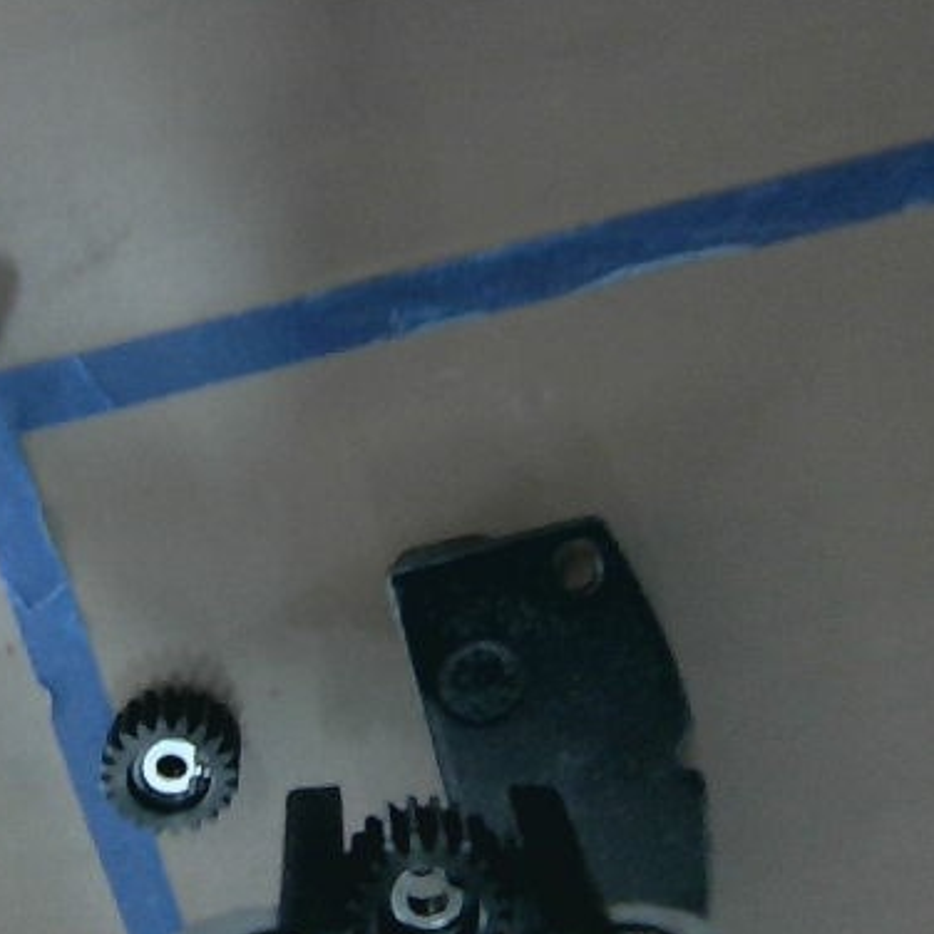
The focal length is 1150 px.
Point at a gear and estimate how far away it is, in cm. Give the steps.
Location: (172, 746)
Opposite edges: (171, 689), (171, 830)
Apparent size = 830 - 689 = 141 px
Physical size: about 2.2 cm
Depth = focal length * physical size / apparent size = 1150 * 2.2 / 141 = 17.9 cm
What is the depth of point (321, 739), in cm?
19.1
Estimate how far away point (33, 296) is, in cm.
16.9
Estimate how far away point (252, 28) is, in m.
0.16
